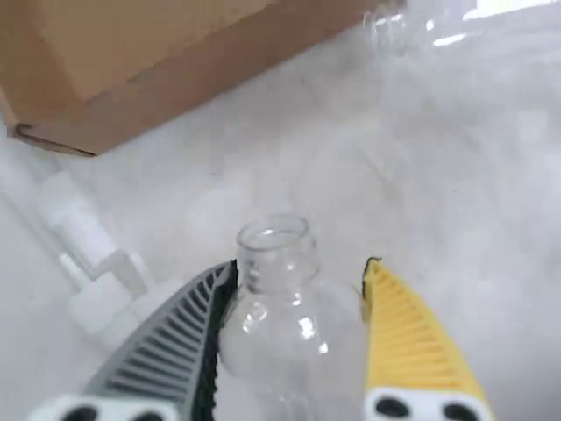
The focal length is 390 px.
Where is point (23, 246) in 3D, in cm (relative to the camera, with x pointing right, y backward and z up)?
(-12.0, -18.3, -1.6)

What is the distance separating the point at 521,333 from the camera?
6.64 inches

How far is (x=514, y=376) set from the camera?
169 millimetres

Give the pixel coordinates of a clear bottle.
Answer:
(285,306)

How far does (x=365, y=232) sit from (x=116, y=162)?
0.12m

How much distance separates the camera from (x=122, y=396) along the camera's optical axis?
0.257 ft

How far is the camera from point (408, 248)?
0.566 ft

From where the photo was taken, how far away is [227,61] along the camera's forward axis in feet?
0.51

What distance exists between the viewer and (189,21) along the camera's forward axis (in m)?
0.18

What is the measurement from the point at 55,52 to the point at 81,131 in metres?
0.06

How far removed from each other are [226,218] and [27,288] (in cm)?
9.8

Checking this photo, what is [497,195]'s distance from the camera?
16.8 centimetres

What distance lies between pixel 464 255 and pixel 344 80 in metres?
0.09

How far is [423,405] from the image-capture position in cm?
7.6

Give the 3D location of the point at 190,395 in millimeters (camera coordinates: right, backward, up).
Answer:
(-19, -80, -37)
